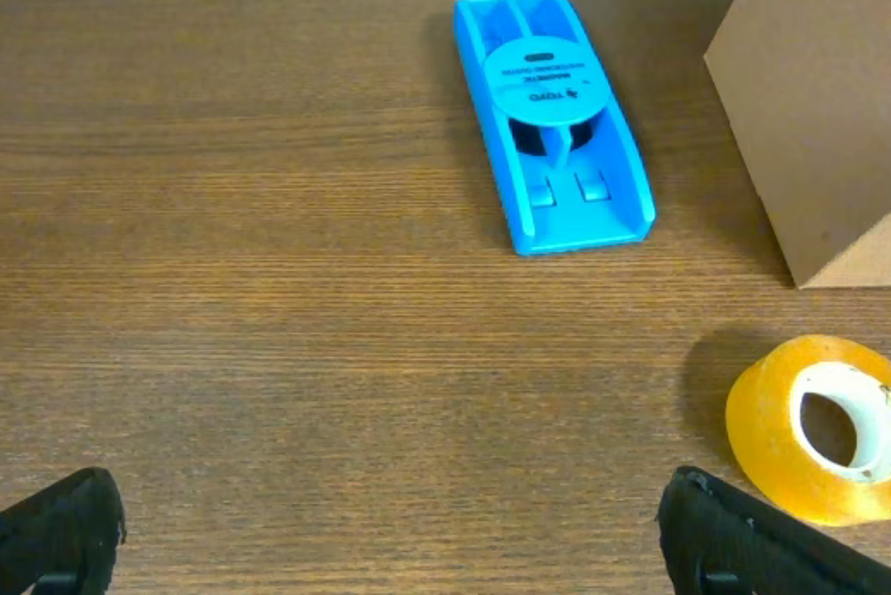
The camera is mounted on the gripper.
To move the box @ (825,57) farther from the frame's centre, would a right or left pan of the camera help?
left
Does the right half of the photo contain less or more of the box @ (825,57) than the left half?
more
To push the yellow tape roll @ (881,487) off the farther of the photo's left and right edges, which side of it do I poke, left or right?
right
